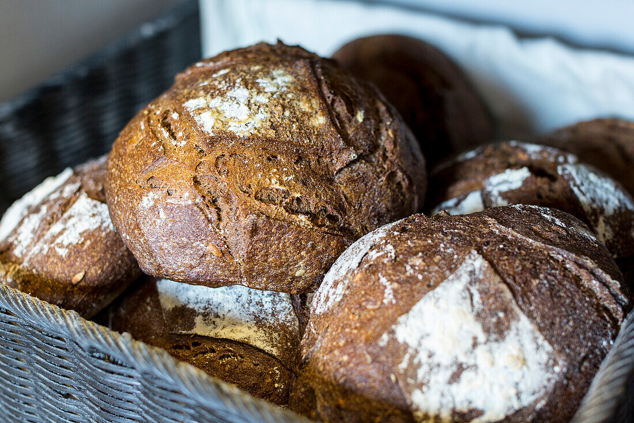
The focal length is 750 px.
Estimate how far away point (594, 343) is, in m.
0.48
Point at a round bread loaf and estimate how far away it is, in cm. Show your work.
Location: (462, 320)
Edge pixels: (302, 355), (619, 284)
Size in the image = √((619 − 302)² + (355 − 284)²) = 325 px
Real size ≈ 21.0 cm
Depth = focal length × real size / size in the image = 750 × 21.0 / 325 = 48.5 cm
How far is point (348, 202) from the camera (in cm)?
57.4
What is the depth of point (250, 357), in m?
0.59
